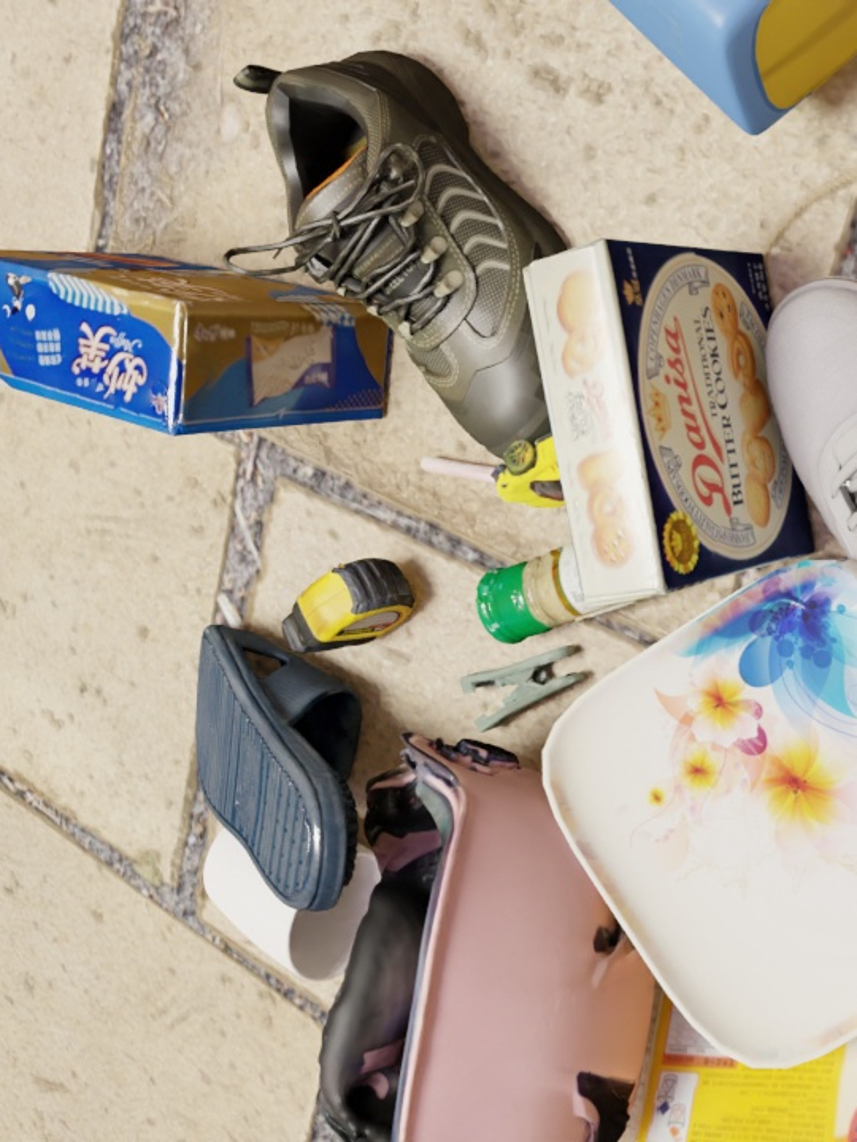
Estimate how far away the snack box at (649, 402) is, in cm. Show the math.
Edges: (617, 239), (677, 590)
Physical span parallel to the image plane ≈ 15.5 cm
Span in the image = √((677 - 617)² + (590 - 239)²) = 356 px
Focal length ≈ 1460 px
Distance from the camera = focal length · physical span / span in the image = 1460 · 15.5 / 356 = 63.6 cm
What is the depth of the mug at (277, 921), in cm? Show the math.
Edges: (206, 854), (380, 881)
Physical span parallel to the image plane ≈ 10.6 cm
Span in the image = √((380 - 206)² + (881 - 854)²) = 176 px
Distance from the camera = focal length · physical span / span in the image = 1460 · 10.6 / 176 = 87.9 cm
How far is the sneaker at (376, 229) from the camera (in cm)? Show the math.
Edges: (245, 67), (545, 436)
Physical span parallel to the image plane ≈ 23.2 cm
Span in the image = √((545 - 245)² + (436 - 67)²) = 476 px
Distance from the camera = focal length · physical span / span in the image = 1460 · 23.2 / 476 = 71.2 cm
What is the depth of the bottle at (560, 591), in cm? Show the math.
Edges: (496, 639), (638, 594)
Physical span parallel to the image plane ≈ 7.6 cm
Span in the image = √((638 - 496)² + (639 - 594)²) = 149 px
Distance from the camera = focal length · physical span / span in the image = 1460 · 7.6 / 149 = 74.5 cm
